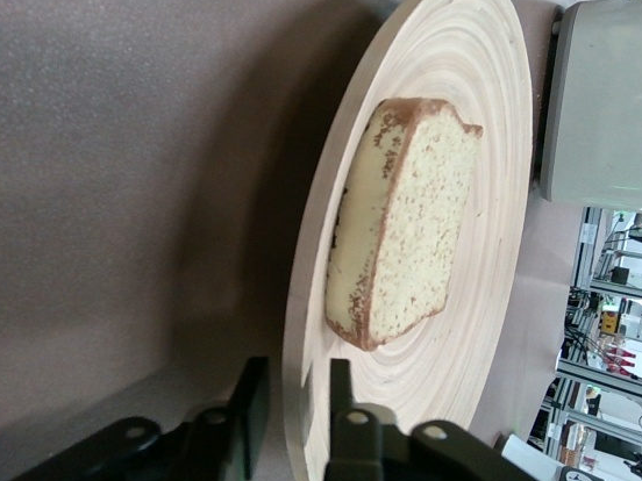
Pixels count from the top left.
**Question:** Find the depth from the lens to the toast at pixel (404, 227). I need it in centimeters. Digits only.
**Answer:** 17.8

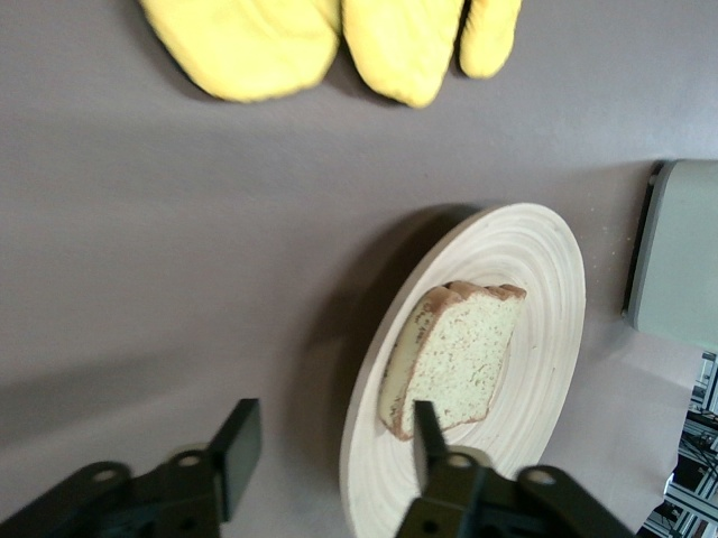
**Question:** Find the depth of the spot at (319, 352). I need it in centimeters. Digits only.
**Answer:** 26.8

